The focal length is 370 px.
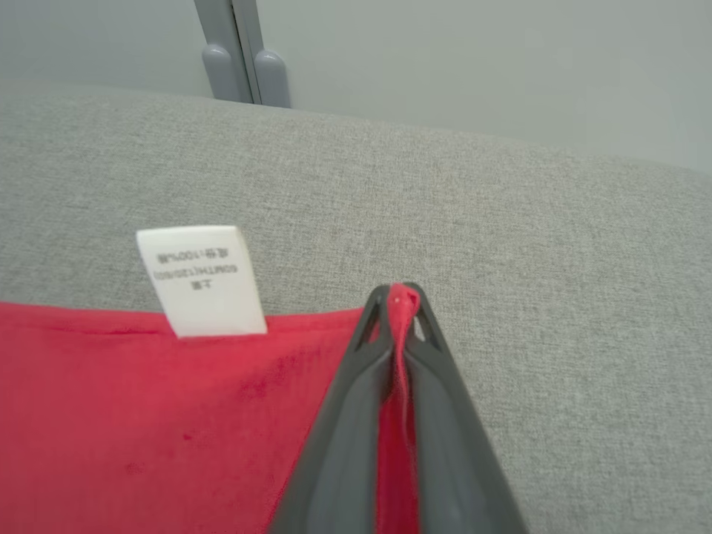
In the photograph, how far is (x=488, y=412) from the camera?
0.140 metres

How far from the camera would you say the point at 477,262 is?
177 mm

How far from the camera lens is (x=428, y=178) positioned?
207 mm

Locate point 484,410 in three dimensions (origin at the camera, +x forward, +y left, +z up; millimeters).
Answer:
(140, -51, -56)

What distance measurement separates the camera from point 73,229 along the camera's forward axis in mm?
171

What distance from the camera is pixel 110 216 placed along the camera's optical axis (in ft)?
0.581

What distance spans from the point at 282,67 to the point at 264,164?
1.154 ft

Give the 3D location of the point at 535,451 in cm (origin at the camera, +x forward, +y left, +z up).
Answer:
(13.4, -6.8, -7.0)

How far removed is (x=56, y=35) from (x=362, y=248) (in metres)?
0.597

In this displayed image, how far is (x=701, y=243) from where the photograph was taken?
0.650ft

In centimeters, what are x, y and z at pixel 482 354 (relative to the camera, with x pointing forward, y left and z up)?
(15.2, -5.4, -3.7)

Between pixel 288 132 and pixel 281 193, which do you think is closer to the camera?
pixel 281 193

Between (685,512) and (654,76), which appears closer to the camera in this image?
(685,512)

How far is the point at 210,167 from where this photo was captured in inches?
7.88

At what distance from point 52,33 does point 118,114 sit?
0.437 m

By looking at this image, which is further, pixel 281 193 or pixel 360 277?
pixel 281 193

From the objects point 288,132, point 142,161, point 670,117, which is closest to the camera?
point 142,161

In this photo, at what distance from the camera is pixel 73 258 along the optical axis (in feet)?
0.534

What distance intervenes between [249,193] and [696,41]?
52.3 centimetres

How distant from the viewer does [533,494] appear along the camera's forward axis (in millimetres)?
126

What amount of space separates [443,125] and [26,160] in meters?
0.469

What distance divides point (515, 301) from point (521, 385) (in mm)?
39

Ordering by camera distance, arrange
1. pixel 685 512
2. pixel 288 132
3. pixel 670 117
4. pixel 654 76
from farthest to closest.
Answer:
pixel 670 117, pixel 654 76, pixel 288 132, pixel 685 512
